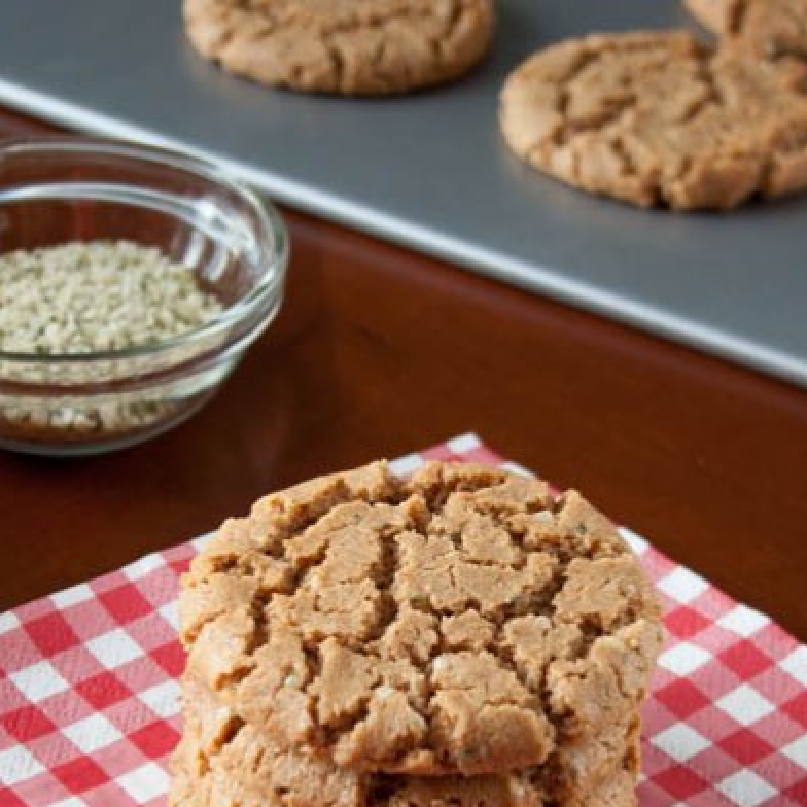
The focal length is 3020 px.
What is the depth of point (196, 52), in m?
0.696
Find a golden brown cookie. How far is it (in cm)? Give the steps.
Location: (420, 620)
Opposite edges: (182, 612), (659, 628)
Size in pixels = √((659 − 182)² + (628 − 612)²) = 477 px
True size ≈ 7.1 cm
Depth = focal length × true size ÷ size in pixels = 3020 × 7.1 ÷ 477 = 45.0 cm
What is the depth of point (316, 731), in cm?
42.8
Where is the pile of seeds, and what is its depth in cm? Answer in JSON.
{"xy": [62, 332], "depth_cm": 54.7}
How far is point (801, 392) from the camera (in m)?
0.586
